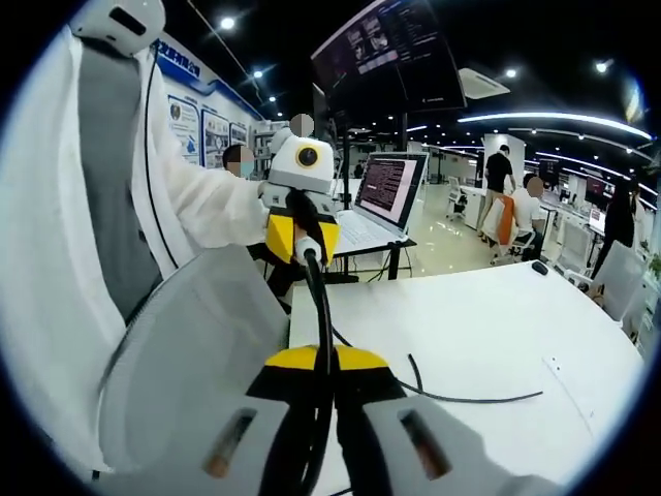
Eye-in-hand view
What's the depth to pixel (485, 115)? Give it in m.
around 3.264m
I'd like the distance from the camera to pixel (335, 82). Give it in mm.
around 620mm
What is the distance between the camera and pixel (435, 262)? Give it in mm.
around 2421mm
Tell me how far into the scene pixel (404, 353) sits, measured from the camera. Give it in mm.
around 386mm
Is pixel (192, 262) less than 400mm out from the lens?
yep
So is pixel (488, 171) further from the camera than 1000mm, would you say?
yep
